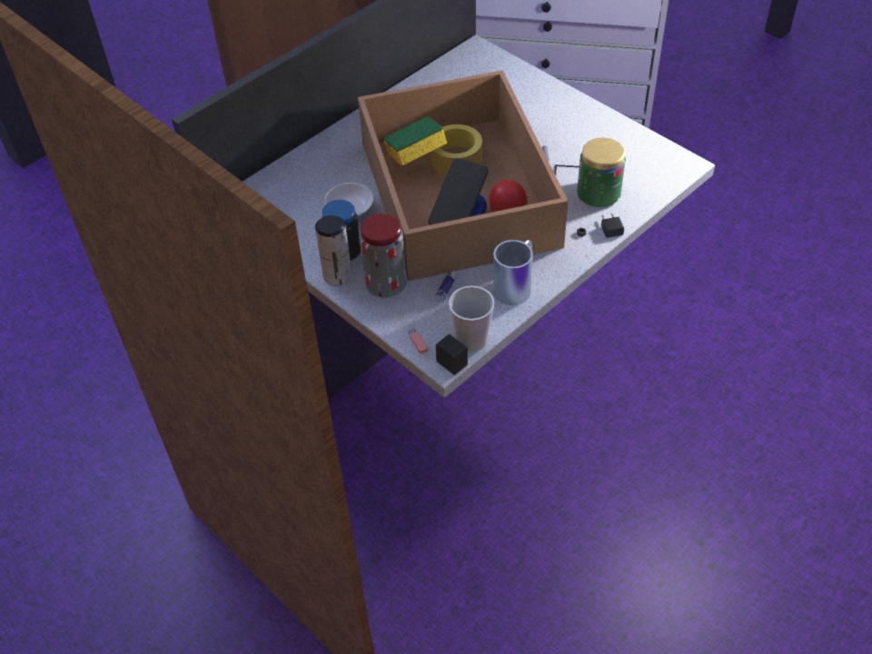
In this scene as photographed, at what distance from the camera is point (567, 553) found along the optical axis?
100.24 inches

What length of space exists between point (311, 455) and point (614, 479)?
3.964 ft

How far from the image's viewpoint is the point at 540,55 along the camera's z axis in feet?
10.641

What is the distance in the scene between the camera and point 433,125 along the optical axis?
82.16 inches

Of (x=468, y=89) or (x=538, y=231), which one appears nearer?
(x=538, y=231)

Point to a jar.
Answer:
(600, 172)

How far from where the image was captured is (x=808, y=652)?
2370 mm

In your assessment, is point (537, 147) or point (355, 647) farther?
point (355, 647)

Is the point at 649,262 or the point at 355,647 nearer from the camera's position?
the point at 355,647

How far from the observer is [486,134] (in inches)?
86.95

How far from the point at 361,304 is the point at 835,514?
4.534 feet

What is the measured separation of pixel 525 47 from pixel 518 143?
121.3 centimetres

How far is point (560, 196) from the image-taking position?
6.272 feet

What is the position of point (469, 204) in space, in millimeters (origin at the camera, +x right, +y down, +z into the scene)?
(62, -229, 2001)

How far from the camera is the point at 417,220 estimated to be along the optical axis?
205.2 cm

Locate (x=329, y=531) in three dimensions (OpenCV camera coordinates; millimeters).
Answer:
(-184, 353, 1843)

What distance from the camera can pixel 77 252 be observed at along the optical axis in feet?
10.675

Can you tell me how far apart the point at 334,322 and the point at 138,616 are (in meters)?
0.835
